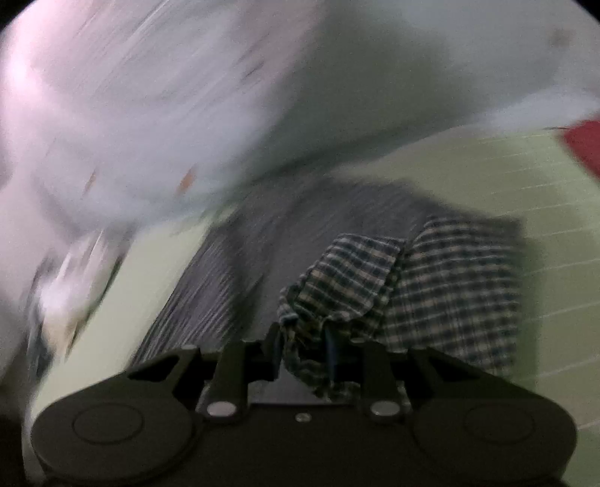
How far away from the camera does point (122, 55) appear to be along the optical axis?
37.3 centimetres

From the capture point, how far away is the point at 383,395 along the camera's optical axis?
0.059 meters

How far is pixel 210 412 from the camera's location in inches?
2.01

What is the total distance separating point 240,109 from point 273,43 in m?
0.128

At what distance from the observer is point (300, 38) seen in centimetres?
32.9

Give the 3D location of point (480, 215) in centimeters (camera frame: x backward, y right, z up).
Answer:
(-25.7, 18.5, 5.0)

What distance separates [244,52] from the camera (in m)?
0.358

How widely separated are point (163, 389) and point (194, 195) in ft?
1.876

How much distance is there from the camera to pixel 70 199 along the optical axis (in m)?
0.683

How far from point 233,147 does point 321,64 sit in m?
0.214

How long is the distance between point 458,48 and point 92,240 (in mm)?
1003

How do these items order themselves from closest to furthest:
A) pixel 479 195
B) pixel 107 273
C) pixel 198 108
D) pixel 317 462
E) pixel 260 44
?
pixel 317 462 < pixel 479 195 < pixel 260 44 < pixel 198 108 < pixel 107 273

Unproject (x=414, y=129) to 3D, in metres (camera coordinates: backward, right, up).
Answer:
(-0.407, 0.179, 0.221)

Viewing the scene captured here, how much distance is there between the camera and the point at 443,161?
365mm

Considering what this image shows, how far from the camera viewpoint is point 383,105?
0.385 m

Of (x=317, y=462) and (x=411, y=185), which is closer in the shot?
(x=317, y=462)

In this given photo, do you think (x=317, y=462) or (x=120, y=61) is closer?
(x=317, y=462)

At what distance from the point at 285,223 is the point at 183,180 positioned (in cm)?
31.7

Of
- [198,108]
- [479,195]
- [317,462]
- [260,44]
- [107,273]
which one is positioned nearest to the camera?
[317,462]

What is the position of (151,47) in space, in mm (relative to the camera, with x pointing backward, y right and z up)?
(-362, -300, 416)

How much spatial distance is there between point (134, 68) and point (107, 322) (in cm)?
54.0

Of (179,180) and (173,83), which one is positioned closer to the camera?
(173,83)

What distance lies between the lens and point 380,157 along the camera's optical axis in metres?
0.450
